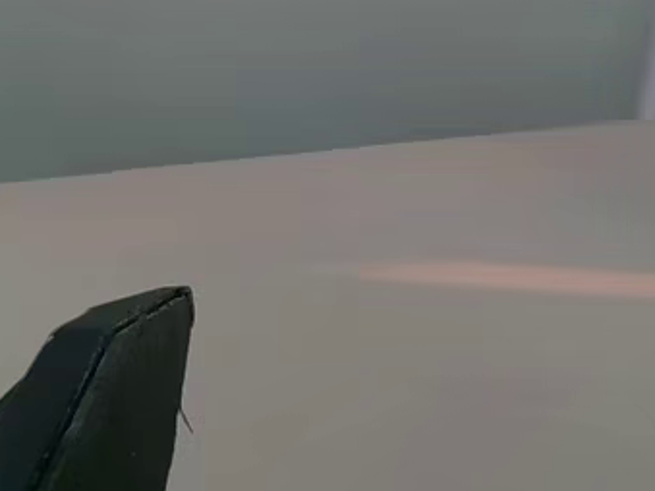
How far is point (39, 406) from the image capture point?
7.0cm

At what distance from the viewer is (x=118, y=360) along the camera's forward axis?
0.08 meters

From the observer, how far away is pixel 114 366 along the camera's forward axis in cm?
7.7

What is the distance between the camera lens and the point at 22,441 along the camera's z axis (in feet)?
0.22

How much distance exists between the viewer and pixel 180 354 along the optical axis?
0.10 m

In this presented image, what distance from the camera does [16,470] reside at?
0.208ft
